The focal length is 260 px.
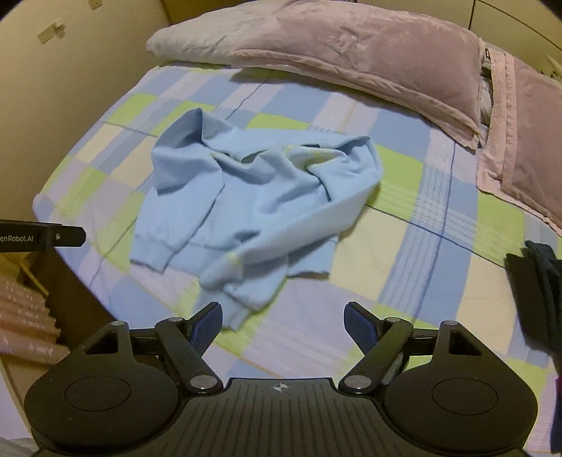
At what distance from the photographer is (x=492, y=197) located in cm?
43.2

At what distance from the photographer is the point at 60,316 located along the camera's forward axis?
1.062 metres

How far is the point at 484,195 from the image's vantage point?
1.440 ft

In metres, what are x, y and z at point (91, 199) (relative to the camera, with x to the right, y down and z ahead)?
(-0.507, -0.123, 0.590)

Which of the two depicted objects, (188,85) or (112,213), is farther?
(188,85)

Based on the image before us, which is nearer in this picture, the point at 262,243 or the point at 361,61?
the point at 262,243

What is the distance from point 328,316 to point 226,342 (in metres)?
0.169

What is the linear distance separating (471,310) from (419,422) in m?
0.449

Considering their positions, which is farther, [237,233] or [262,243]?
[237,233]

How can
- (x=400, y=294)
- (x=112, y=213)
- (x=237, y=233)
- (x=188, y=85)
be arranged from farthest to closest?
1. (x=188, y=85)
2. (x=112, y=213)
3. (x=237, y=233)
4. (x=400, y=294)

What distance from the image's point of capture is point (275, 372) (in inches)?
14.50

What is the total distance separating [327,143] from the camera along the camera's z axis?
1.692 feet

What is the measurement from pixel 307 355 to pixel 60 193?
86.9cm

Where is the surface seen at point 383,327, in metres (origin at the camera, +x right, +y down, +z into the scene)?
(0.045, 0.034, 0.097)

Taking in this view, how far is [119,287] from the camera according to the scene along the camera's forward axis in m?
0.473

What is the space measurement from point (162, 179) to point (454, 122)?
71.2 centimetres

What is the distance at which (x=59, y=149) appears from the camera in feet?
3.882

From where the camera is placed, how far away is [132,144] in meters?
0.665

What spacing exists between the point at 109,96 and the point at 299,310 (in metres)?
1.859

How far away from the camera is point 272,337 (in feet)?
1.288

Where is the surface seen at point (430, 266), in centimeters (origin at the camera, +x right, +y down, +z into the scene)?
(27.6, 4.1, 40.1)

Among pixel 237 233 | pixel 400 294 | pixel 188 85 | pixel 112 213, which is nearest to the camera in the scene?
pixel 400 294

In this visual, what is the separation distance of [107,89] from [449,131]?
1.905 m
